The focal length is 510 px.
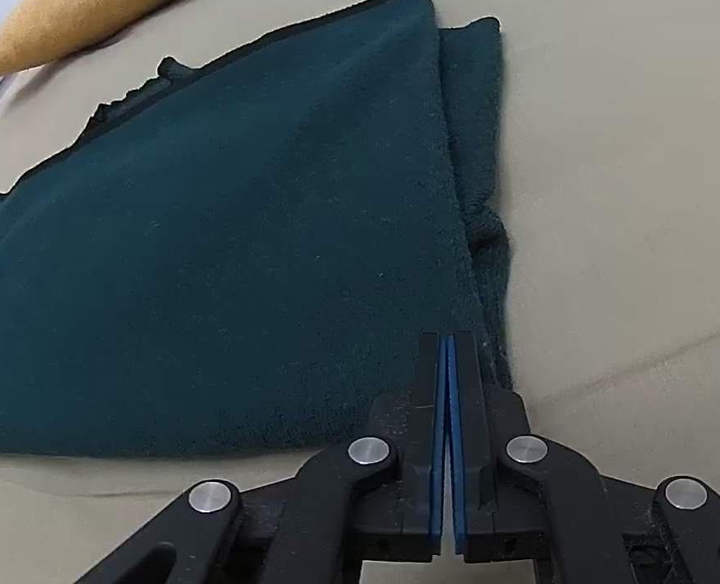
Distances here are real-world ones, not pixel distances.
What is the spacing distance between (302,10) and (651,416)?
1.209 feet

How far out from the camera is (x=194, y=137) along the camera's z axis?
0.291 m

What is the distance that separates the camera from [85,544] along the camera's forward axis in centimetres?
17.9

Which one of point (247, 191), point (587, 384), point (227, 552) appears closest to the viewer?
point (227, 552)

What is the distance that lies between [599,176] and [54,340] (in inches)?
11.28

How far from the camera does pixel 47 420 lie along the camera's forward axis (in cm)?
22.5

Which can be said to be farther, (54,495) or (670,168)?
(54,495)

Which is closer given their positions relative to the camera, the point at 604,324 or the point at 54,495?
the point at 604,324

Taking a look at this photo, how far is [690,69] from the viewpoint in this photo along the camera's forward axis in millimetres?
180

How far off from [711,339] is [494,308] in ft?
0.237

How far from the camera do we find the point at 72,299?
26.3 cm

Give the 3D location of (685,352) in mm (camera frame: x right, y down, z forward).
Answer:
(96, 22, 131)

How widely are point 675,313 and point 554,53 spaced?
0.152 meters

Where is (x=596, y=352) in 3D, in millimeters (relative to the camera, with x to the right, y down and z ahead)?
(71, 20, 144)

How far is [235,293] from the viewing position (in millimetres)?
207

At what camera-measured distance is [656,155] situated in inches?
6.63

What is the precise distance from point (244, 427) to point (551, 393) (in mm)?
105

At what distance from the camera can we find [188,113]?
1.031ft

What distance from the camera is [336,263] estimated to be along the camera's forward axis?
0.625 feet

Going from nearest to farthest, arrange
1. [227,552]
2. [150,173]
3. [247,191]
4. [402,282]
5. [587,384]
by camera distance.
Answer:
[227,552]
[587,384]
[402,282]
[247,191]
[150,173]

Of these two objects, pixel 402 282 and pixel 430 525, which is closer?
pixel 430 525

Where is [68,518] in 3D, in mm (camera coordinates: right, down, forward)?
(-136, 107, 189)

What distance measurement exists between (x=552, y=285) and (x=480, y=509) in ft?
0.352
